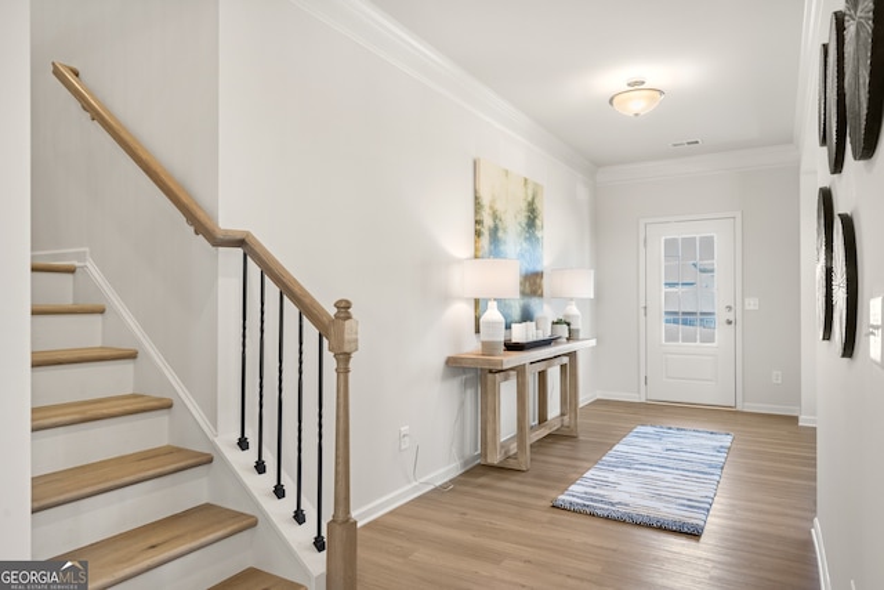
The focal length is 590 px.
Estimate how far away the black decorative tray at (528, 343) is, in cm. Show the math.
Edges: (504, 345), (557, 340)
True span ≈ 37.8 cm
Apparent span = √((557 − 504)² + (345 − 340)²) = 53 px
Distance from the camera = focal length × true span ÷ apparent span = 590 × 37.8 ÷ 53 = 420.8 cm
